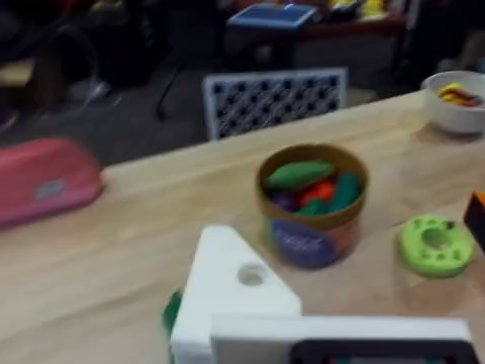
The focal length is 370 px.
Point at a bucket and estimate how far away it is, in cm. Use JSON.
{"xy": [312, 239], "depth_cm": 41.2}
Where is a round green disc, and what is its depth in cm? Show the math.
Location: (435, 241)
Edge pixels: (400, 243), (472, 250)
Span in the image = √((472 - 400)² + (250 - 243)²) = 72 px
Real span ≈ 8.6 cm
Depth = focal length × real span / span in the image = 370 × 8.6 / 72 = 44.2 cm
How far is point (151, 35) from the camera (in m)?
3.332
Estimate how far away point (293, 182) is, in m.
0.467
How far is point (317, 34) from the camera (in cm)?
153.7
